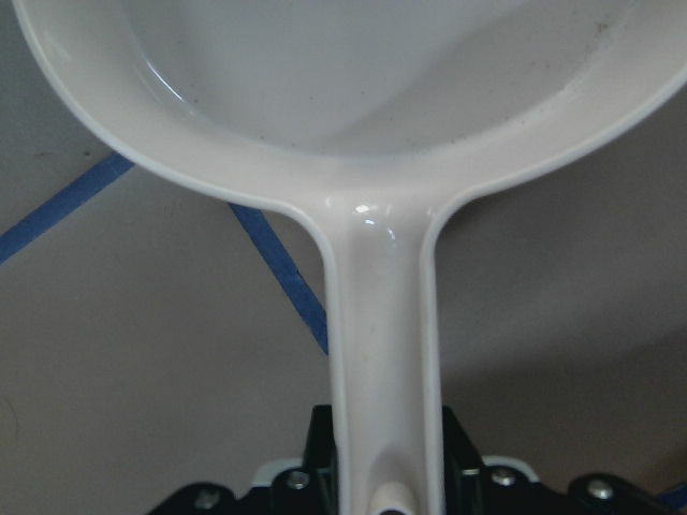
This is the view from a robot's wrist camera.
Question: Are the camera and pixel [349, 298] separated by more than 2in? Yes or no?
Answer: Yes

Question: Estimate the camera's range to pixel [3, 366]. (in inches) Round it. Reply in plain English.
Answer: The camera is separated from pixel [3, 366] by 9in.

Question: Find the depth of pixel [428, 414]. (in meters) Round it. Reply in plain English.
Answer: From the lens, pixel [428, 414] is about 0.13m away.

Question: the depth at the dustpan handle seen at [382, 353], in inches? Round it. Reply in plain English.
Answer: In this image, the depth of the dustpan handle seen at [382, 353] is roughly 5in.

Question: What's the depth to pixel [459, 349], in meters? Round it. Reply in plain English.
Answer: In camera coordinates, pixel [459, 349] has a depth of 0.20m.

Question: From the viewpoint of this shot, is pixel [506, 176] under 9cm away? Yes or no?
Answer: No

